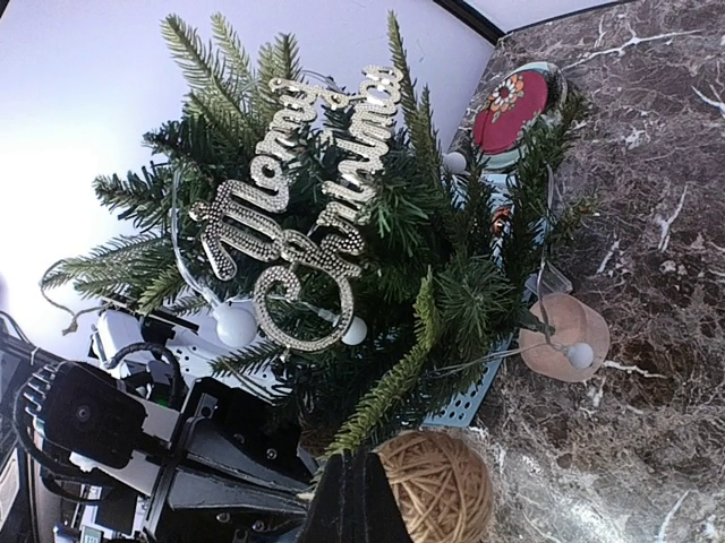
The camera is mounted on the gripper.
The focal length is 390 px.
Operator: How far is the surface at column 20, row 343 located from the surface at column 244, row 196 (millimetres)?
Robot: Around 811 mm, point to point.
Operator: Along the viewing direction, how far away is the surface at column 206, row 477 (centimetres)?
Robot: Maybe 15.0 cm.
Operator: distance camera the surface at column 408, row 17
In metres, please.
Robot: Depth: 0.655 m.
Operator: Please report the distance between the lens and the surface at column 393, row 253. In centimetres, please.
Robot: Estimated at 16.0 cm.
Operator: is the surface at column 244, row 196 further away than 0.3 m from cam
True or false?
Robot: False
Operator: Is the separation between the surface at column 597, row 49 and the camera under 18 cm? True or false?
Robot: False
